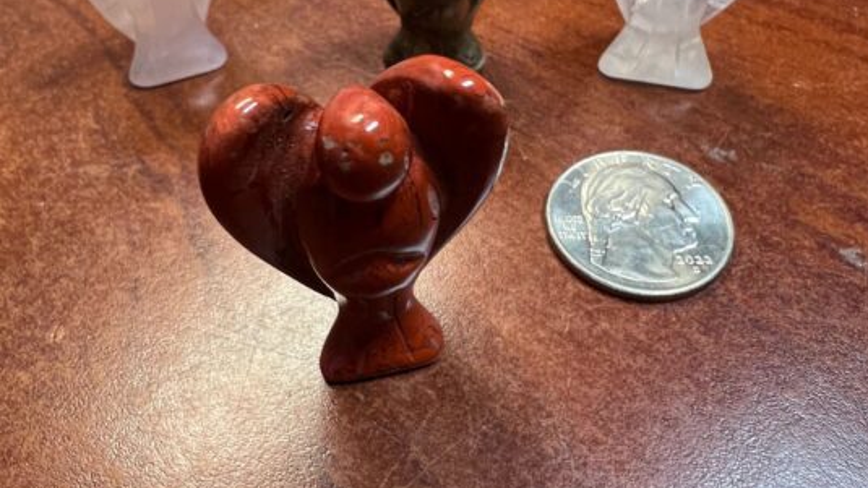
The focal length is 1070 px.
**Question:** Can I get the width of the carved stone angel figurine located at (359, 195) (inches)?
**Answer:** 1.2 in

**Question:** Not the length, the width: how wide is the silver coin located at (640, 224) (inches)?
**Answer:** 1.0 in

**Question:** Estimate depth: the carved stone angel figurine located at (359, 195). (in inches)
**Answer:** 3.9 in

**Question:** depth from camera for the silver coin located at (640, 224)
(in inches)
**Answer:** 5.7 in

